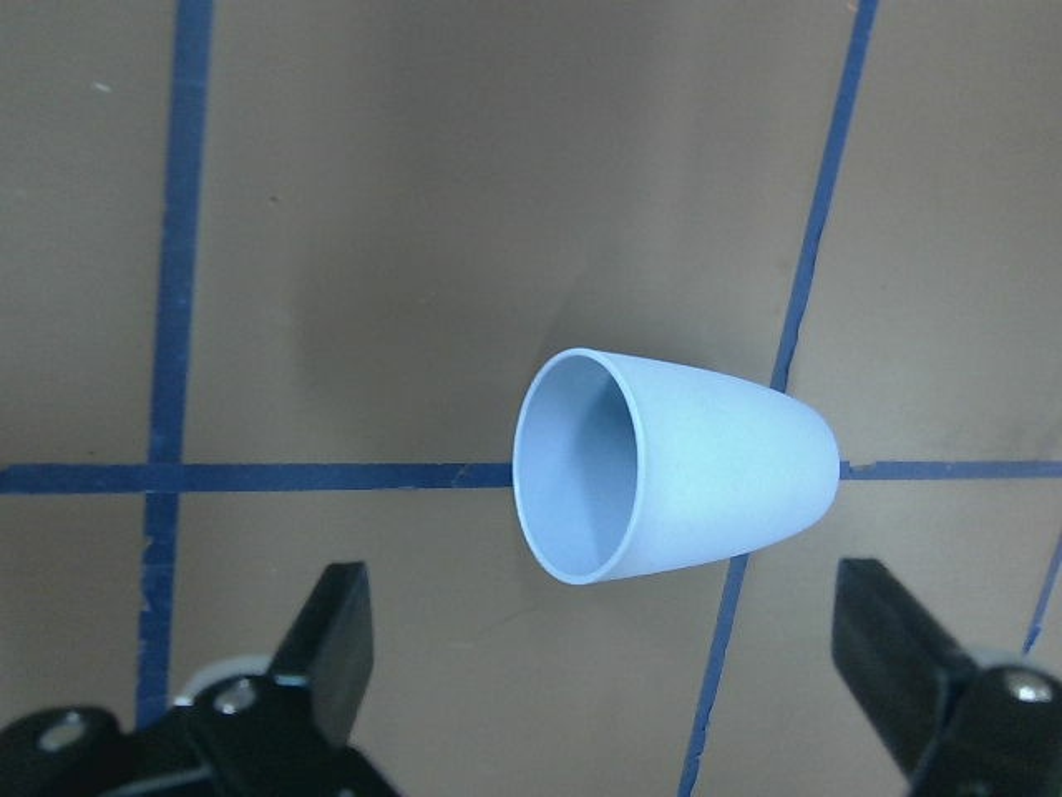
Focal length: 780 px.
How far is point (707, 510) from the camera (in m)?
0.243
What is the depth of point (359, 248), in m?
0.252
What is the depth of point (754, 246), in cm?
31.4
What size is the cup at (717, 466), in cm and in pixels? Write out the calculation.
Actual size: about 12.3 cm
Opposite edges: (513, 466), (838, 466)
Apparent size = 838 - 513 = 325 px
